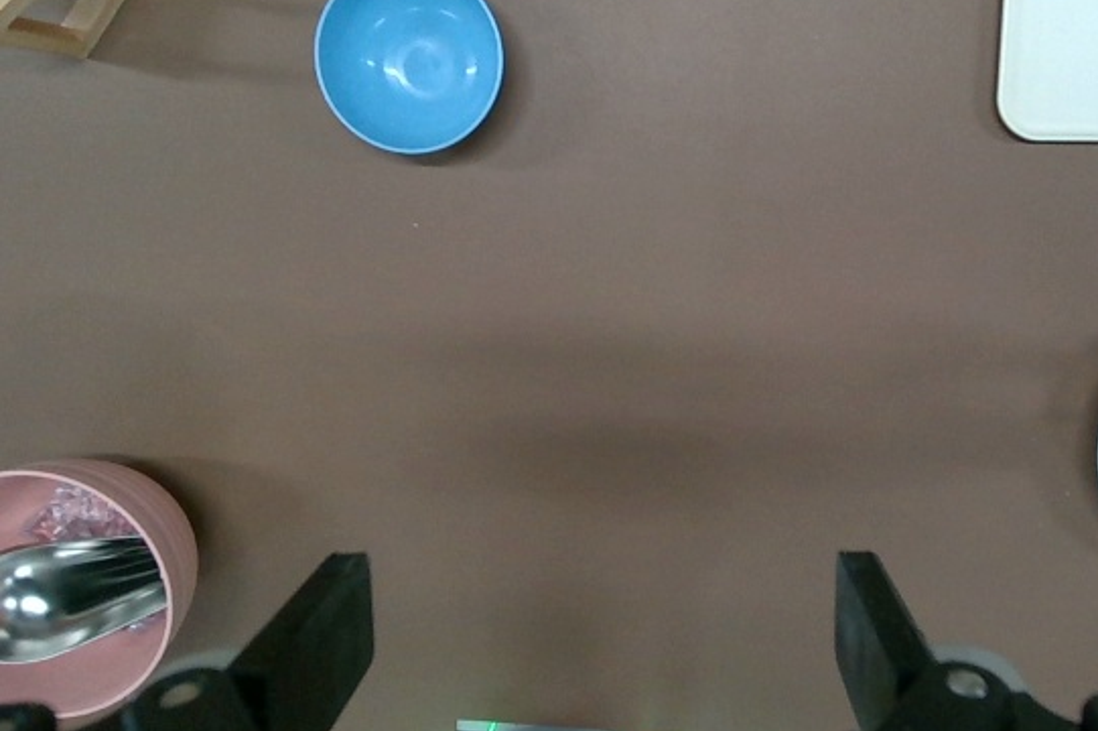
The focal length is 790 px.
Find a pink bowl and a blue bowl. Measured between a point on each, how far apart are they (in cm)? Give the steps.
Pink bowl: at (84, 683), depth ≈ 61.7 cm
Blue bowl: at (408, 37), depth ≈ 58.9 cm
Difference in the image plane ≈ 56.7 cm
Depth difference = 61.7 - 58.9 = 2.8 cm
Distance = sqrt(difference in the image plane^2 + depth difference^2) = sqrt(56.7^2 + 2.8^2) = 56.8 cm
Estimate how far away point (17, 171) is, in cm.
62.5
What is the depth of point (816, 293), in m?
0.632
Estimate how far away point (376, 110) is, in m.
0.587
